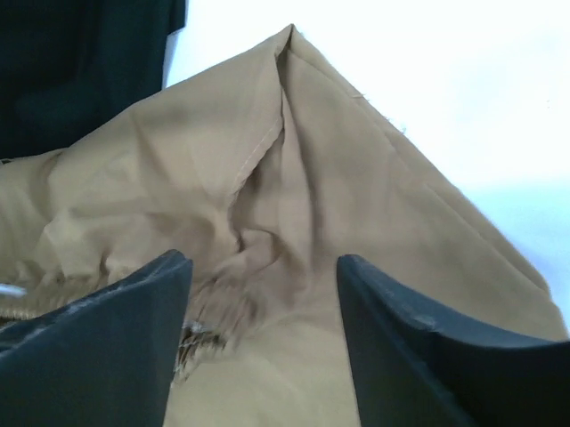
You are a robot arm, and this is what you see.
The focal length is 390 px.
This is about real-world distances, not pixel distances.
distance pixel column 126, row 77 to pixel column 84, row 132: 54 millimetres
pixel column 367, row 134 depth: 255 millimetres
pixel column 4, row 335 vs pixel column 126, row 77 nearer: pixel column 4, row 335
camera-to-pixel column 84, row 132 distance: 294 millimetres
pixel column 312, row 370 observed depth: 279 millimetres
